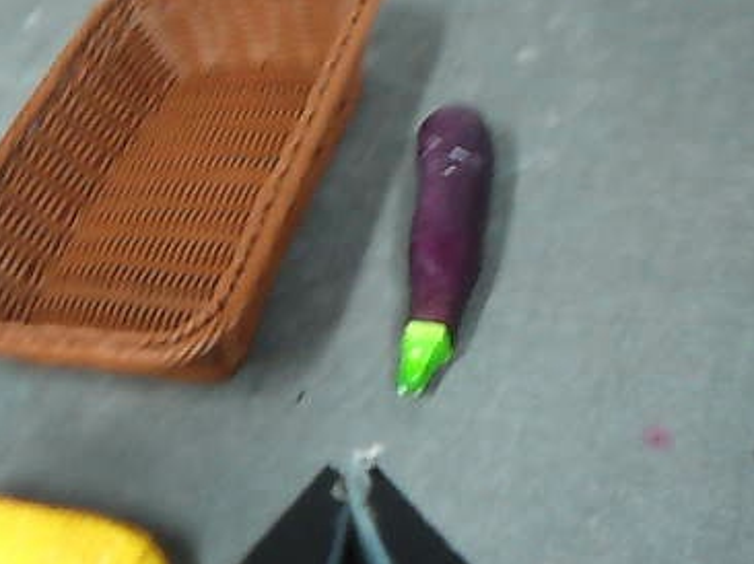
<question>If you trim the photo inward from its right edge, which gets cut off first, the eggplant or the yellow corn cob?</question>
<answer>the eggplant</answer>
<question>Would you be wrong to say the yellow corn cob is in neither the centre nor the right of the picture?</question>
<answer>no</answer>
